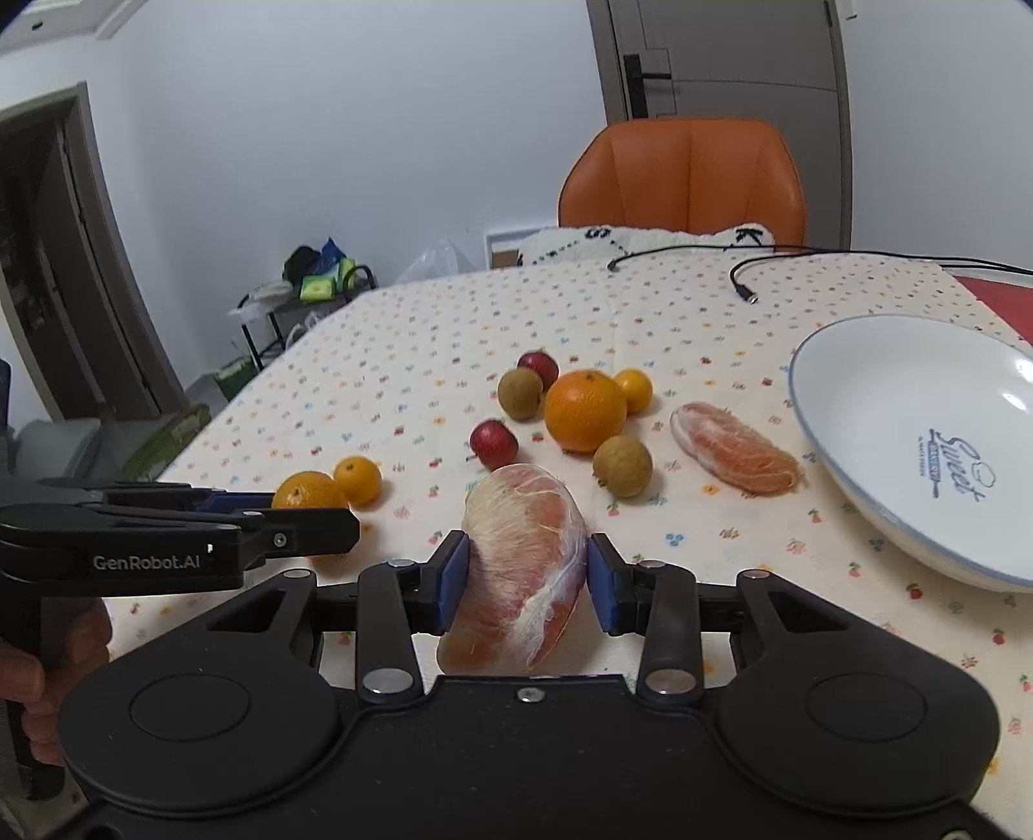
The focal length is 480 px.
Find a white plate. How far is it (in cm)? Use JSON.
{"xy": [916, 415], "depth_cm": 20.3}
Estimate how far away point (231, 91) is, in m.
1.397
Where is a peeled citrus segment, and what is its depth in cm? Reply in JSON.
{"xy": [726, 447], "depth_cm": 19.7}
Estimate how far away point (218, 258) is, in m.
1.894
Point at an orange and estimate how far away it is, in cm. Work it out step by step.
Location: (586, 406)
Edges: (550, 434), (617, 384)
Apparent size = √((617 - 550)² + (434 - 384)²) = 84 px
Actual size ≈ 4.0 cm
Distance from the camera = focal length × actual size / apparent size = 480 × 4.0 / 84 = 22.9 cm
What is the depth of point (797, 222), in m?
0.649
